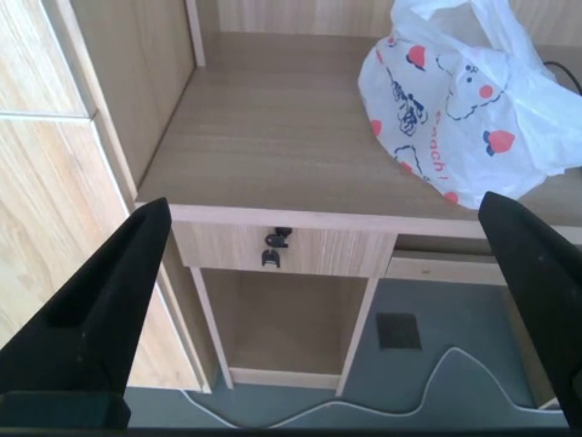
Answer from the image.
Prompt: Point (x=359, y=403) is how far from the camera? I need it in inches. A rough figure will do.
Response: 37 in, roughly.

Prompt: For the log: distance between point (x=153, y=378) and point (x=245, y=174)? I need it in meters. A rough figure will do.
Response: Somewhere around 0.58 m.

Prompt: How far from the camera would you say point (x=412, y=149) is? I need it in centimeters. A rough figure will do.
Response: Somewhere near 46 cm.

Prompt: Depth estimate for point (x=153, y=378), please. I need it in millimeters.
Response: Roughly 843 mm.

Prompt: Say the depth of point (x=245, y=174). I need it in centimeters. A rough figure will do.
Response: It's about 49 cm away.

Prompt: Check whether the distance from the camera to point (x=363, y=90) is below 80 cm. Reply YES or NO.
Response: YES

